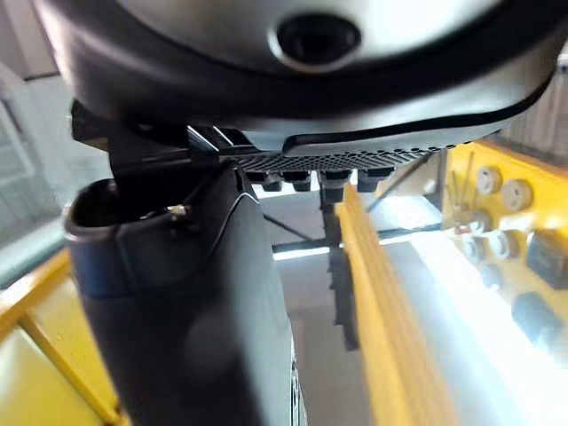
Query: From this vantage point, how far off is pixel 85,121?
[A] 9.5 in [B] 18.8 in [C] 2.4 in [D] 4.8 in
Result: C
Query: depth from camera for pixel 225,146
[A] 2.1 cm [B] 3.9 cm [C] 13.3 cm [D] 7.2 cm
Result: D
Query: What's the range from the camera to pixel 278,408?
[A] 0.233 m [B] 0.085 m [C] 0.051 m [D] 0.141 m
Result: B
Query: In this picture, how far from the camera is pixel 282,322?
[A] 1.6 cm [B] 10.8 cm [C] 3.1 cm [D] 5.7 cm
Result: B
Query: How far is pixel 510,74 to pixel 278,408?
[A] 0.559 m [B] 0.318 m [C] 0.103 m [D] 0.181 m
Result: C
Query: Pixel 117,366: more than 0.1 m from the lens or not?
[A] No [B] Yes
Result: A
